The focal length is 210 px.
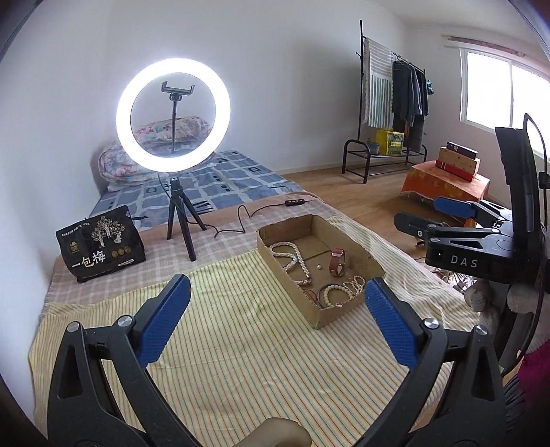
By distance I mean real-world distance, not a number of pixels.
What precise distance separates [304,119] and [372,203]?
1.04 meters

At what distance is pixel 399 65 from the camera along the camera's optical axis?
1.57 meters

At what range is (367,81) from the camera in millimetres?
1551

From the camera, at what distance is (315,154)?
2137 mm

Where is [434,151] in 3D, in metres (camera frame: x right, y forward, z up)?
(2.271, 2.304, 0.948)

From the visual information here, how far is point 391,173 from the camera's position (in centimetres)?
221.3

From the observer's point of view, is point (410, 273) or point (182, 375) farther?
point (410, 273)

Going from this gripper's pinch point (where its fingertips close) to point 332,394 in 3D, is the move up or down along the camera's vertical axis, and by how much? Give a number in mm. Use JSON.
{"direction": "down", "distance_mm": 219}

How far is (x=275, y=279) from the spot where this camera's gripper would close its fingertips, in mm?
311

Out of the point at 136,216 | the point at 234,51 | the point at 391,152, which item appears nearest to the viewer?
the point at 136,216

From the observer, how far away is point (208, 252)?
1.662 feet

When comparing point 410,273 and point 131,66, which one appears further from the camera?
point 131,66

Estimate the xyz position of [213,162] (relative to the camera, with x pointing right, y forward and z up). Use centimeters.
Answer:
(-41.9, 134.9, 37.0)

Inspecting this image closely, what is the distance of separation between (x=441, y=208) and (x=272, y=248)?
0.38 metres

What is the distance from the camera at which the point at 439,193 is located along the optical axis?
1283 millimetres

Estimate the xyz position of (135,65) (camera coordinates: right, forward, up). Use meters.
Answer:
(-1.048, 1.006, 1.140)

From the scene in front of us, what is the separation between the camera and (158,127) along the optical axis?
0.96 metres

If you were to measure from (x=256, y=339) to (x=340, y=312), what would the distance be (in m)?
0.15

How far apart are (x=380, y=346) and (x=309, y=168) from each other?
2050 mm

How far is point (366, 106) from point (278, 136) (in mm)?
902

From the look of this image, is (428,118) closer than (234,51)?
No

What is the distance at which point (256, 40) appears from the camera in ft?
4.37

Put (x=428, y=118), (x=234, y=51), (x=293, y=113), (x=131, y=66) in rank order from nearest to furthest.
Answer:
(x=131, y=66) → (x=234, y=51) → (x=293, y=113) → (x=428, y=118)

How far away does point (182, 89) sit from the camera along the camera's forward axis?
34.6 cm

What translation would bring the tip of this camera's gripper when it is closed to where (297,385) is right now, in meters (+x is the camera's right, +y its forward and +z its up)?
(0.031, 0.104, -0.207)

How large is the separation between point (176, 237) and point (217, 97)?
0.39m

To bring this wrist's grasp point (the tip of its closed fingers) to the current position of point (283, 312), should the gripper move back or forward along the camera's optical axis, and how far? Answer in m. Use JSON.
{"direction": "forward", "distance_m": 0.225}
